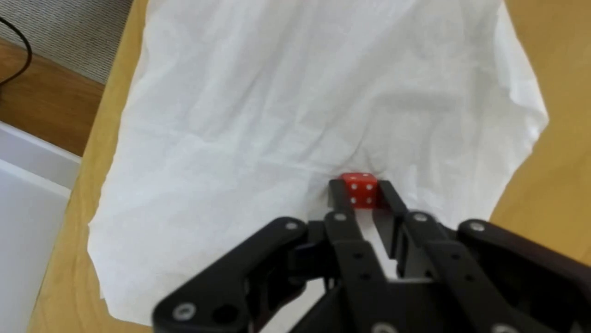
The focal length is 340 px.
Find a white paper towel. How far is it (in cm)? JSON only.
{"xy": [294, 91], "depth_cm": 16.3}
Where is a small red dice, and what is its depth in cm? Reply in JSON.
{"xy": [362, 181], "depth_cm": 16.2}
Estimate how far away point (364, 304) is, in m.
0.076
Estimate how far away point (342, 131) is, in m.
0.167
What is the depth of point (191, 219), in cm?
17.5
